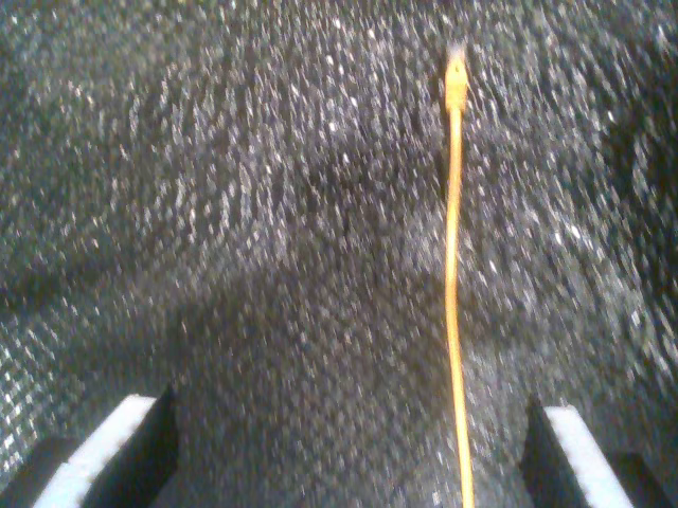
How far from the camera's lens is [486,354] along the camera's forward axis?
0.360 m

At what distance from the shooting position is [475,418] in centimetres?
35.7

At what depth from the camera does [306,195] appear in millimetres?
373

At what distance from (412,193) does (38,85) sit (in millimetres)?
231

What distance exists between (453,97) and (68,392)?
0.276 meters

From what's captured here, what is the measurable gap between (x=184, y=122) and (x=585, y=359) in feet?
0.869

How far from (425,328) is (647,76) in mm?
190

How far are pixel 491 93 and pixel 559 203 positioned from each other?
0.244 feet

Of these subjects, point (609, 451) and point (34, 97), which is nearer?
point (609, 451)

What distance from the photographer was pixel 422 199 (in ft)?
1.213

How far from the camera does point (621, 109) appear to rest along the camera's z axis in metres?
0.366

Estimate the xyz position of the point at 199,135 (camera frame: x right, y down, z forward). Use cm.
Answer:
(-8.6, -6.8, 37.9)

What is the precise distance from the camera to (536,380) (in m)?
0.358

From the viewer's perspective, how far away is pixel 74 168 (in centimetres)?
38.1

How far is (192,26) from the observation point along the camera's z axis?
0.386 metres

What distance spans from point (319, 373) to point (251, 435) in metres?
0.051

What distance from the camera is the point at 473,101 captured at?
0.373 m

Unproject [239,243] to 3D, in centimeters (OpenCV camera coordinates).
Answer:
(-6.2, -0.4, 37.3)

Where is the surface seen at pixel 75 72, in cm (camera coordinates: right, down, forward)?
(-16.1, -10.7, 38.6)
